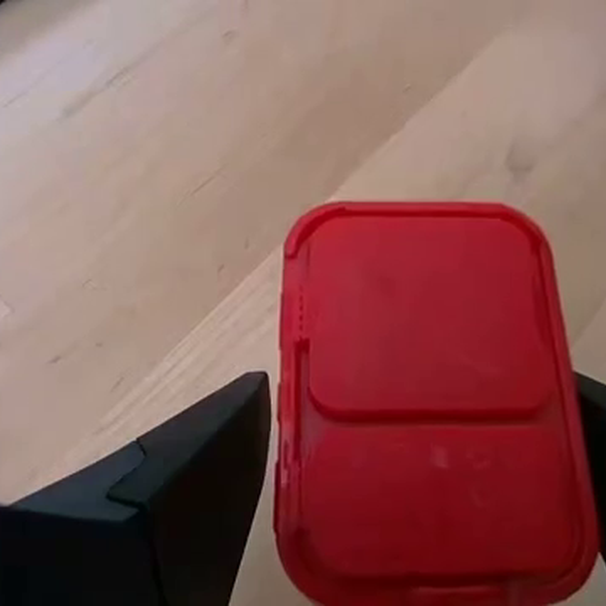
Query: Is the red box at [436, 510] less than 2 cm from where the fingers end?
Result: Nope
